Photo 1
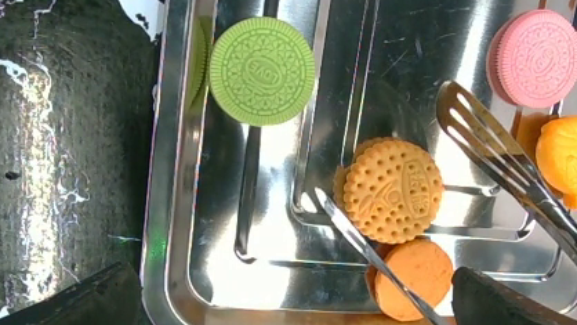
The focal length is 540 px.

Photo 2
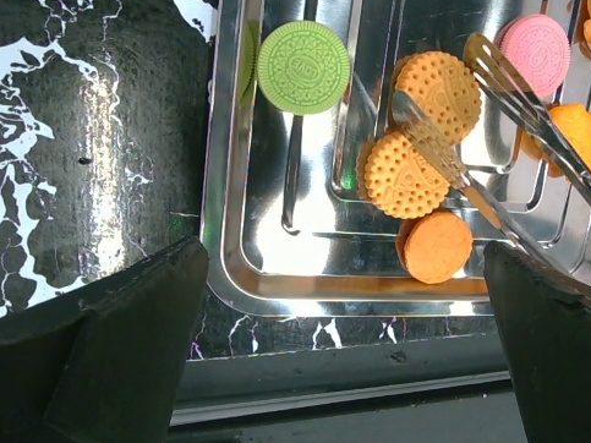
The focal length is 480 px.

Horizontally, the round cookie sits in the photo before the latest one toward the right.
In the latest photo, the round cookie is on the right.
